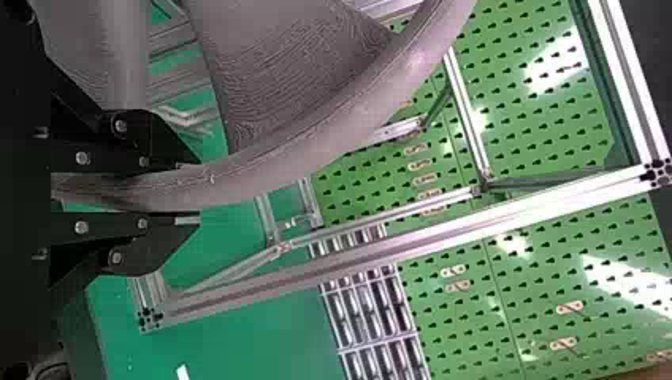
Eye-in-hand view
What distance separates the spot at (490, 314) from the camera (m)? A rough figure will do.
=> Somewhere near 1.06 m.
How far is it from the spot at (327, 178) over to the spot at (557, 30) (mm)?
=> That's roughly 843 mm.
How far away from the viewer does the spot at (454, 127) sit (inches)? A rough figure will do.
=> Somewhere near 42 in.
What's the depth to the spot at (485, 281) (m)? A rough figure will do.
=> 1.06 m or so.
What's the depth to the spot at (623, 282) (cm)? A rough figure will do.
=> Maybe 102 cm.
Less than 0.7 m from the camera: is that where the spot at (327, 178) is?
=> No.
